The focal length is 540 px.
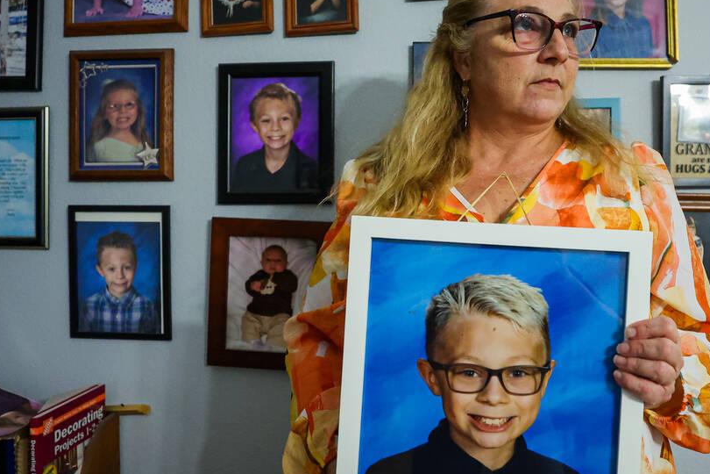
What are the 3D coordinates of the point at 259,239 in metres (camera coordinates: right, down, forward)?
(-0.22, 0.01, 1.25)

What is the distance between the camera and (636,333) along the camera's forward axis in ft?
1.99

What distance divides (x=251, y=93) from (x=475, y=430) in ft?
3.07

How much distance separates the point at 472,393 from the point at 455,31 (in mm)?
570

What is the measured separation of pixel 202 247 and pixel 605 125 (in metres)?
0.93

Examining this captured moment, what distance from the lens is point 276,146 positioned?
1256 mm

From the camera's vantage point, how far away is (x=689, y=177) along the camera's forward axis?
3.87ft

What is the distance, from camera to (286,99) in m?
1.26

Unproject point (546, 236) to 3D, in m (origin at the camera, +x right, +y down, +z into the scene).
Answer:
(0.22, 0.00, 0.63)

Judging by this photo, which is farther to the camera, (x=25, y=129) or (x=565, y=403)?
(x=25, y=129)

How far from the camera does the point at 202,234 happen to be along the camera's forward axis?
4.18ft

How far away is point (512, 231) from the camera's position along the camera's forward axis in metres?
0.64

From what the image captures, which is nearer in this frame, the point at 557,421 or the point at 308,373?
the point at 557,421

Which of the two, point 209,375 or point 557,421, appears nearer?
point 557,421

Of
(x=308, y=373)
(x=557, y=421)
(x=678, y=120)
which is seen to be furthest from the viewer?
(x=678, y=120)

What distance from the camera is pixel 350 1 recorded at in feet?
4.03

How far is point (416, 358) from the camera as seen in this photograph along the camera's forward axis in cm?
64

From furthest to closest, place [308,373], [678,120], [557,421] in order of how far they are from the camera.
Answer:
[678,120] > [308,373] > [557,421]

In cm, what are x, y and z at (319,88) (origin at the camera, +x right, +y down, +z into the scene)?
(-8, -33, 124)

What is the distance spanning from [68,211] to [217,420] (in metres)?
0.62

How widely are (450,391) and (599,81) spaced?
34.8 inches

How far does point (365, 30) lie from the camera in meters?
1.25

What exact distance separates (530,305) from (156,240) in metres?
0.95
